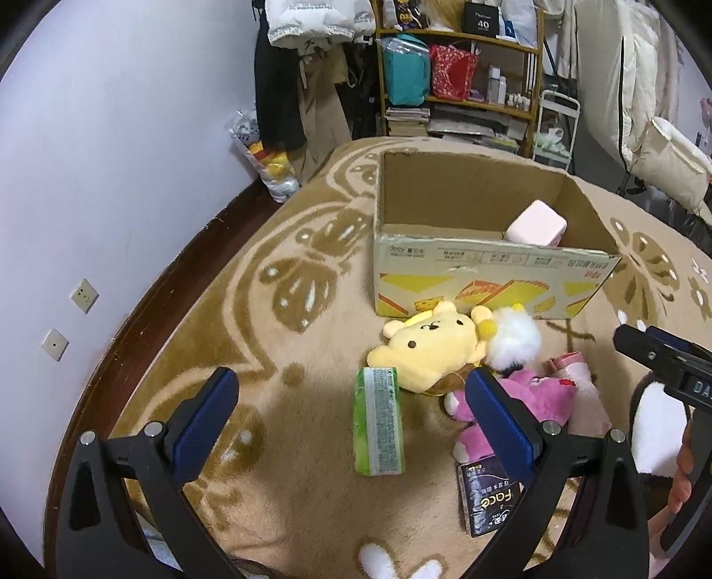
[request] Are the camera and the point at (465, 71) less than 60 cm apart? Write 1 for yes and 0 for no.
[reply] 0
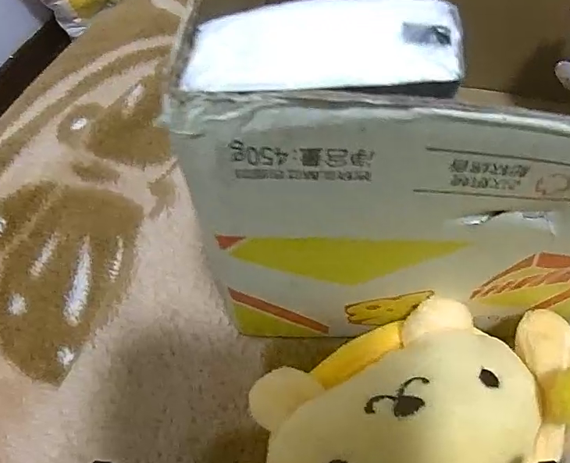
[request] Are the camera and the point at (56, 204) less than 10 cm apart? Write 1 for yes and 0 for no.
[reply] 0
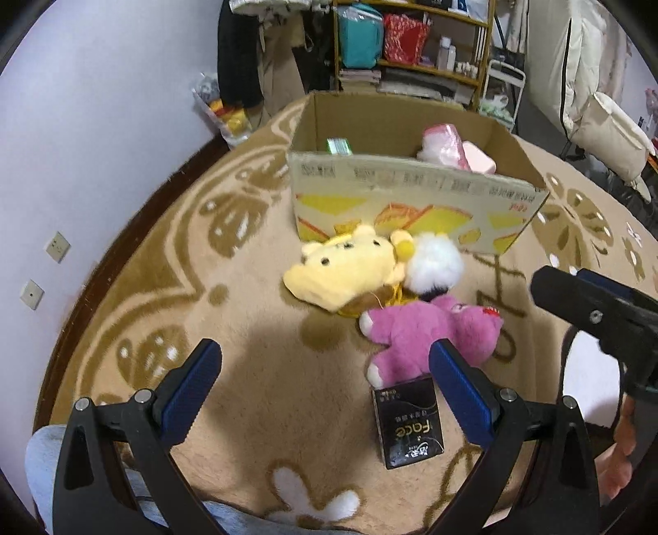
[request] Are the camera and the point at (432, 389) less than 39 cm apart? Write 1 for yes and 0 for no.
[reply] 1
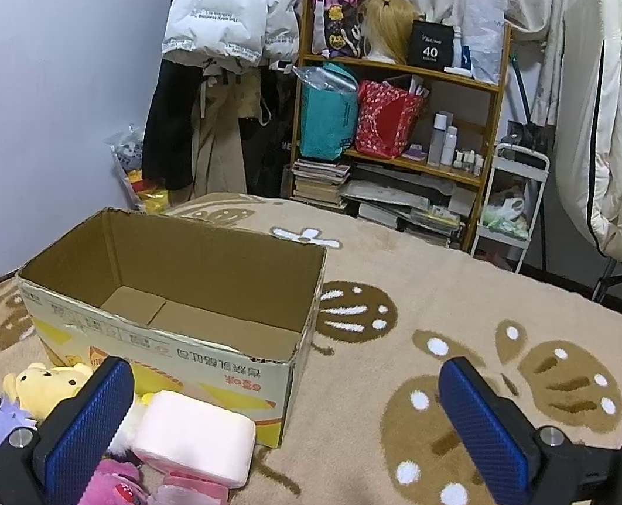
[request] Are the camera and the point at (397, 188) less than 60 cm apart? Write 1 for yes and 0 for no.
[reply] 0
